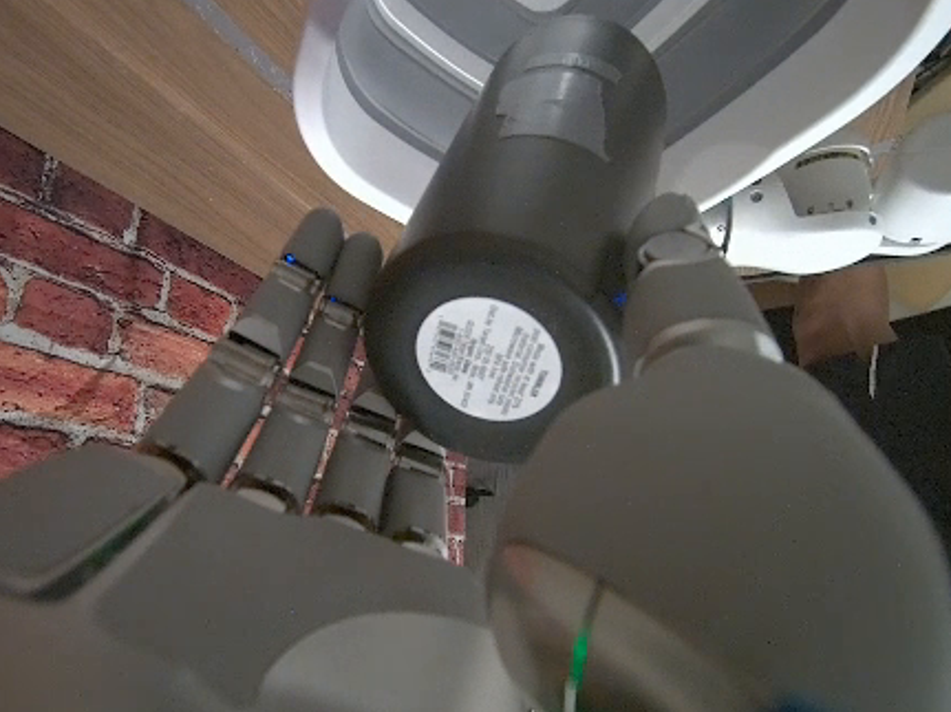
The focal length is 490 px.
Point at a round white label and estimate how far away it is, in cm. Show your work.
Position in the image: (486, 351)
Endpoints: (470, 415), (507, 304)
Size in pixels = √((507 - 470)² + (415 - 304)²) = 117 px
Real size ≈ 2.7 cm
Depth = focal length × real size / size in pixels = 490 × 2.7 / 117 = 11.3 cm
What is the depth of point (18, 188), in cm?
50.0
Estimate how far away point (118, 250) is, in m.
0.57
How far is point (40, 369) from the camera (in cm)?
48.7
